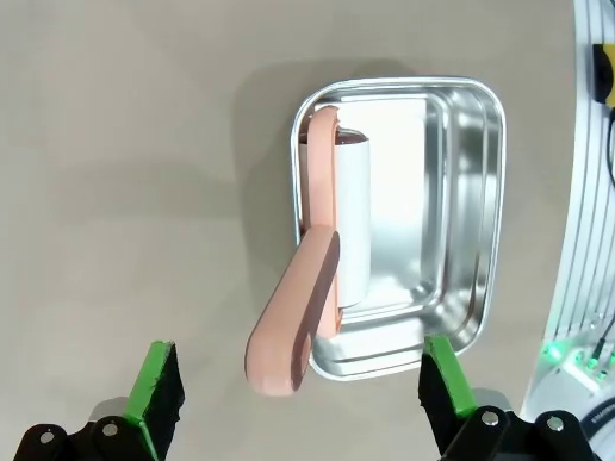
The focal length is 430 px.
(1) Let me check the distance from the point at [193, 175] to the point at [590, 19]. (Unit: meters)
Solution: 0.526 m
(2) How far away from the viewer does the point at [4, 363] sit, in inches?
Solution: 10.9 in
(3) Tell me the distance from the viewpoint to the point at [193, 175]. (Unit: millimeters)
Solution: 263 mm
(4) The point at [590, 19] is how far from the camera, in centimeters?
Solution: 42.8 cm
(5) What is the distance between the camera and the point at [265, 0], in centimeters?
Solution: 23.4 cm
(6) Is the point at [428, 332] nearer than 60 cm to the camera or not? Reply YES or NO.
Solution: YES
